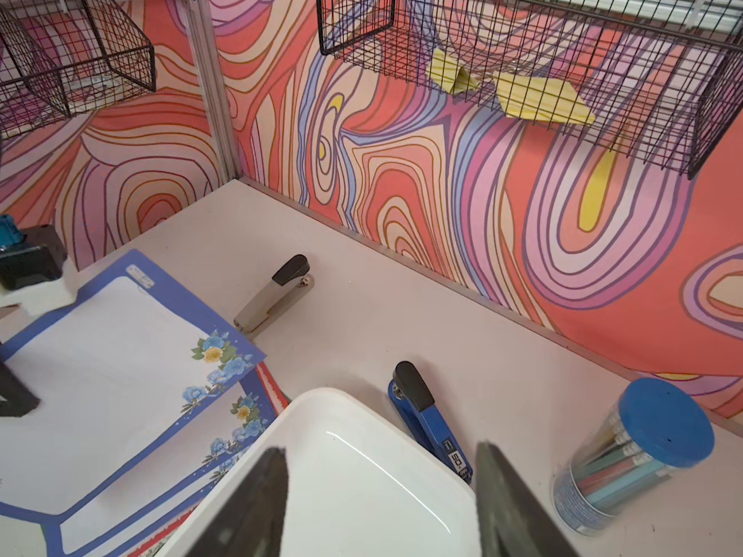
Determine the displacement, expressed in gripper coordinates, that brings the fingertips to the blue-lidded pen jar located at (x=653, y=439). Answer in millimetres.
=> right 219 mm / down 184 mm / forward 155 mm
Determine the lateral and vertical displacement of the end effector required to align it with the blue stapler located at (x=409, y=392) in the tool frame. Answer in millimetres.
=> right 28 mm / down 290 mm
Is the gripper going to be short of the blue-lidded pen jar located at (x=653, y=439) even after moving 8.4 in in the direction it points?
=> nope
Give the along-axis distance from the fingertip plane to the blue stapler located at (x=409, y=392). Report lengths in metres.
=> 0.305 m
